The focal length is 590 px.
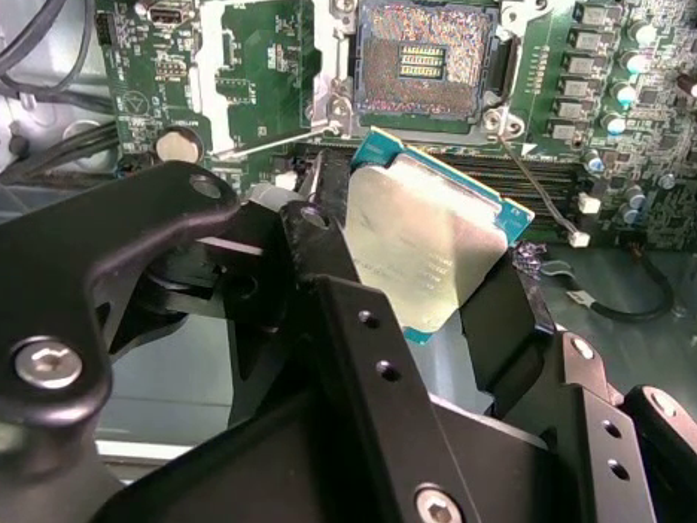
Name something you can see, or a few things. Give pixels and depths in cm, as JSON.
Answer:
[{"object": "cpu cover", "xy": [256, 69], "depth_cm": 26.8}]

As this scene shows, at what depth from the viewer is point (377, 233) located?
0.142 m

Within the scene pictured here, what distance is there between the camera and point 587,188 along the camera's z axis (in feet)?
0.913

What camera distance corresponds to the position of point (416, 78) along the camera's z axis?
0.262 metres

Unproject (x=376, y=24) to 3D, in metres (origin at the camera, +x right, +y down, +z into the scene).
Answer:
(0.012, -0.100, 0.249)

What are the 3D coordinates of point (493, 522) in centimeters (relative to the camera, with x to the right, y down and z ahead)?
(1.8, 3.3, 7.3)

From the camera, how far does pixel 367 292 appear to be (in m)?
0.096

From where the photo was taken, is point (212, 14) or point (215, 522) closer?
point (215, 522)

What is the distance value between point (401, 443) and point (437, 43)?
22.0cm

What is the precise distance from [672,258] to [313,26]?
0.217 meters

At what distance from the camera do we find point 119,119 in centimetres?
28.7

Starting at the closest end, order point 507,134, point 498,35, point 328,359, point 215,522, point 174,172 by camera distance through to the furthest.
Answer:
point 215,522
point 328,359
point 174,172
point 498,35
point 507,134

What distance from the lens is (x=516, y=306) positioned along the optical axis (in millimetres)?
131

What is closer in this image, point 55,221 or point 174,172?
point 55,221

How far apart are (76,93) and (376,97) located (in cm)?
15.1

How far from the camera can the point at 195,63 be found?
26.9cm

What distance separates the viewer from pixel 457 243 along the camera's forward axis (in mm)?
140

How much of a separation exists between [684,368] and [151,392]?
214 millimetres
